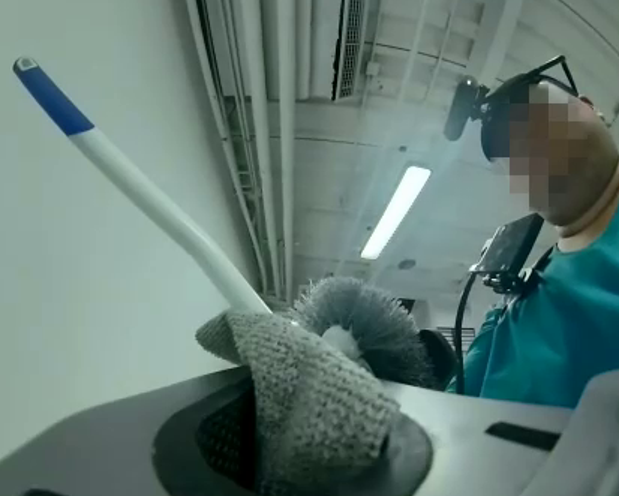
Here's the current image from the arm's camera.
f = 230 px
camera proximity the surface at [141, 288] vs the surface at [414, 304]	the surface at [141, 288]
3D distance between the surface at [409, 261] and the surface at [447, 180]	0.96 meters
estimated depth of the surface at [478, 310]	3.49 meters
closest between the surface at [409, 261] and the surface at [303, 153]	the surface at [303, 153]
